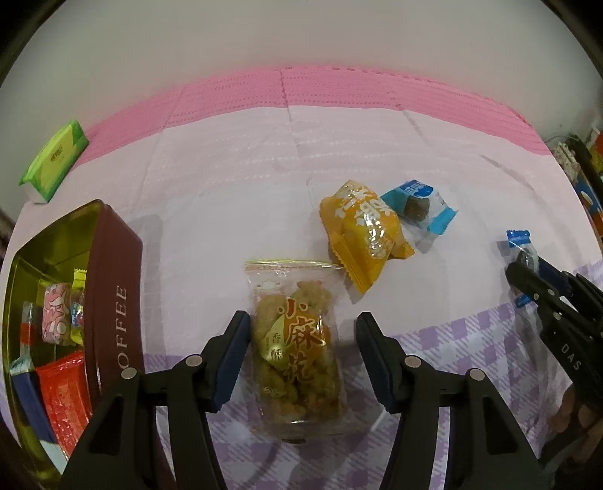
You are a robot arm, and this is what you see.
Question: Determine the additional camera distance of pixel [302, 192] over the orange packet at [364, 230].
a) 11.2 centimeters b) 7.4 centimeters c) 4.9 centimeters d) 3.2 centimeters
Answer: c

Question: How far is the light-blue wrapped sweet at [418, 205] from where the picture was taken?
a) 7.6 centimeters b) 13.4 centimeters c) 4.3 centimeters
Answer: b

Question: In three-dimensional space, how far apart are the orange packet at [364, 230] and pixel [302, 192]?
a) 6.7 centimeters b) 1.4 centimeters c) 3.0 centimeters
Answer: a

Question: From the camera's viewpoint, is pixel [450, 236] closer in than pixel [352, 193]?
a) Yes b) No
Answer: b

